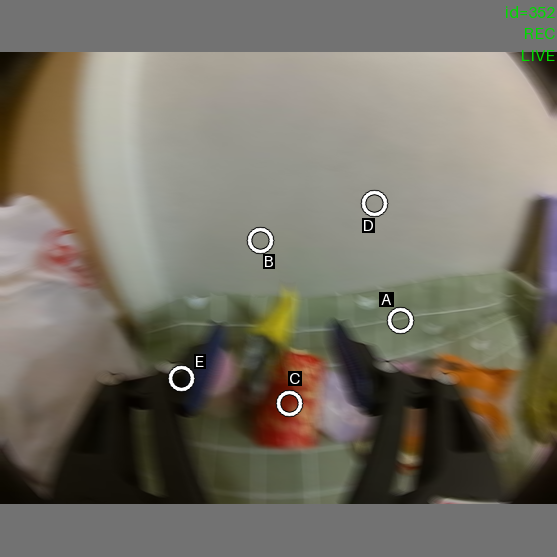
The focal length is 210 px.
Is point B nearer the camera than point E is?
no
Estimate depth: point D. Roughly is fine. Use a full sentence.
The camera is separated from point D by 17 cm.
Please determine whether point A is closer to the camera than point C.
no
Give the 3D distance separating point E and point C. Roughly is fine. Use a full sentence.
Between point E and point C, the distance is 10 cm.
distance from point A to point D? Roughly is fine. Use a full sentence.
Point A and point D are 13 cm apart.
